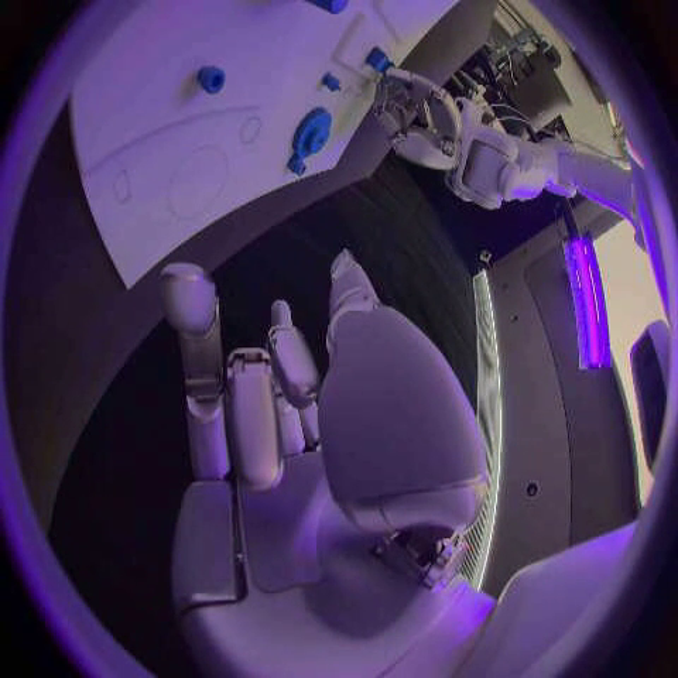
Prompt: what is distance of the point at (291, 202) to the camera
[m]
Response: Roughly 0.331 m.

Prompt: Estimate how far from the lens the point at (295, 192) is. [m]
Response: Looks like 0.316 m.

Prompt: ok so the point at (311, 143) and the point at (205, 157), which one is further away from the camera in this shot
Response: The point at (311, 143) is the farther one.

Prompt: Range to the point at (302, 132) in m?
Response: Looks like 0.172 m.

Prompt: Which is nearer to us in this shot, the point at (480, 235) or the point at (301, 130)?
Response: The point at (301, 130).

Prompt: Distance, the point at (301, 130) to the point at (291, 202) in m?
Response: My estimate is 0.167 m.

